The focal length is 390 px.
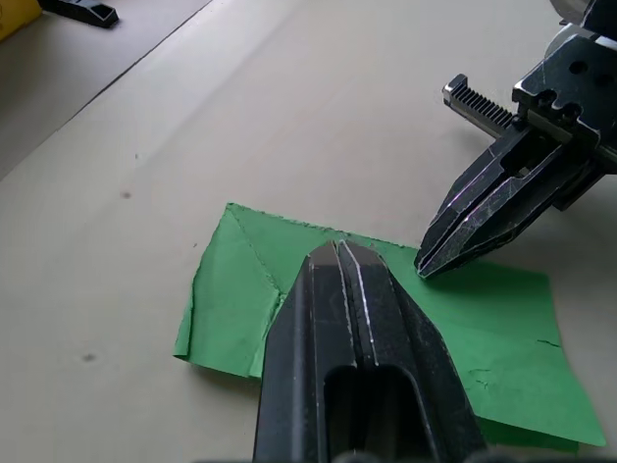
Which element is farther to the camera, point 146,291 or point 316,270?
point 146,291

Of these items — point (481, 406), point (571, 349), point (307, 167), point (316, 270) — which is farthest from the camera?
point (307, 167)

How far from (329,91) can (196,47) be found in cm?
9.9

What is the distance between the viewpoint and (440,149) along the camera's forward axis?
0.682 feet

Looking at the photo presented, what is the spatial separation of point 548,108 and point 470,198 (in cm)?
4.4

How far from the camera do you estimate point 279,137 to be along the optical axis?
21.2 cm

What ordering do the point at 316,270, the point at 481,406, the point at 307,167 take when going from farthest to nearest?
the point at 307,167
the point at 481,406
the point at 316,270

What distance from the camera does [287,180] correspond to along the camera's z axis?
0.636 feet

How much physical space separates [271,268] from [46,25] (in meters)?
0.260

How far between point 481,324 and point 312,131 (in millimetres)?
132

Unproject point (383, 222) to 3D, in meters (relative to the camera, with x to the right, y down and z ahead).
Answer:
(0.034, -0.004, 0.176)

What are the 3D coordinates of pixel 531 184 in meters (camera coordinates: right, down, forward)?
(0.085, -0.018, 0.146)

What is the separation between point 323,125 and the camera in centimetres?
22.0

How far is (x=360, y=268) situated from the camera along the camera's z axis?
7.3 cm

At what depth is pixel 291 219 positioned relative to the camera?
0.176 metres

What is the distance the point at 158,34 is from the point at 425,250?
235mm

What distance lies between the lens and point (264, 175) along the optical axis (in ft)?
0.640

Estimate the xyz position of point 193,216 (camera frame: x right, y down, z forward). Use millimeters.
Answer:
(-53, -7, 178)

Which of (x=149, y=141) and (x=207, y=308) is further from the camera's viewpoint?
(x=149, y=141)

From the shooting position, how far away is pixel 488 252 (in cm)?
15.5

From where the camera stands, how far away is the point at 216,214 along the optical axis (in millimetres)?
178

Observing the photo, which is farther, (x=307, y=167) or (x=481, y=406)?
(x=307, y=167)

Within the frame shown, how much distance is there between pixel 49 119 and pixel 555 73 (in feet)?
0.816
